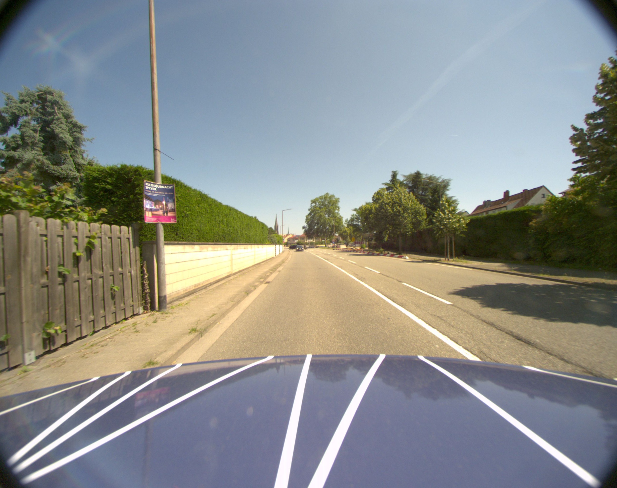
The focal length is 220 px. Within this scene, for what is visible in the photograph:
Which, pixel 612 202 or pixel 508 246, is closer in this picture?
pixel 612 202

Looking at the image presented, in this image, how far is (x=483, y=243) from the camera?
17953mm

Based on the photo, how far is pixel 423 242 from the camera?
2983cm

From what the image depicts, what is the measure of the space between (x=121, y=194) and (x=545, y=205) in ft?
63.1

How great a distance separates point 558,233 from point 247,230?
18.8 m

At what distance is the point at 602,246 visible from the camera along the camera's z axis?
1021cm

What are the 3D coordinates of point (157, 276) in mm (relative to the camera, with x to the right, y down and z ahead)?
(-3238, 635, 4615)

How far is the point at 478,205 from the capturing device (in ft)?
191

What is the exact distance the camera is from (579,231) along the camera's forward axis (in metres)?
11.0

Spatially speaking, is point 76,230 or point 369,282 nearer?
point 76,230

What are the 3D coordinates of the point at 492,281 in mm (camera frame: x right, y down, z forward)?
(6575, 1261, 7793)

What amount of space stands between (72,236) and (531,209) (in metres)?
21.2

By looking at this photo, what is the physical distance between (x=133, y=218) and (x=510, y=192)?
64831 mm

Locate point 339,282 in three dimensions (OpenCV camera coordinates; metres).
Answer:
(1.17, 1.43, 8.67)

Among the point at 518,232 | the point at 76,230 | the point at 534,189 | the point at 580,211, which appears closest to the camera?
the point at 76,230

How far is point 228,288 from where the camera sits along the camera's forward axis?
8014 millimetres

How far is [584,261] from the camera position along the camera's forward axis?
1099cm

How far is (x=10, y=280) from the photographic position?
2585 millimetres

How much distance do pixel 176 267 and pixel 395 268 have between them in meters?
10.8

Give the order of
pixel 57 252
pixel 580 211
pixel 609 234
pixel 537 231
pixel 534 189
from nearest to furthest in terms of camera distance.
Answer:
pixel 57 252, pixel 609 234, pixel 580 211, pixel 537 231, pixel 534 189

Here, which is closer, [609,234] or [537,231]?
[609,234]

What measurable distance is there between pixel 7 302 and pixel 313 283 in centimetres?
767

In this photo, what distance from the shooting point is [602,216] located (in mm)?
10397
